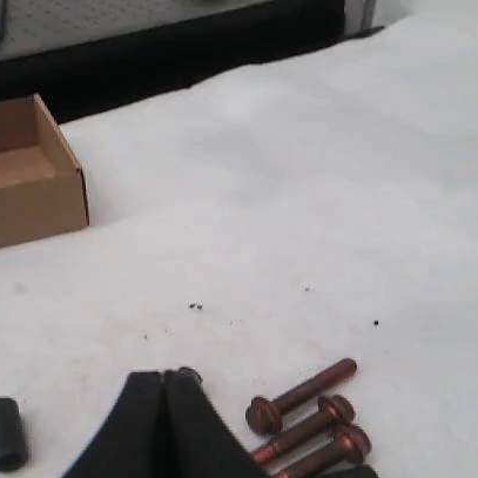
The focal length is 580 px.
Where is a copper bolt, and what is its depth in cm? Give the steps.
Location: (335, 410)
Opposite edges: (256, 448), (349, 402)
Span in pixels = sqrt((349 - 256)^2 + (448 - 402)^2) = 104 px
Real span ≈ 5.2 cm
Depth = focal length * real span / span in pixels = 580 * 5.2 / 104 = 29.0 cm
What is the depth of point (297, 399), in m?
0.295
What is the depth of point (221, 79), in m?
0.658
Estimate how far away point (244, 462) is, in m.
0.082
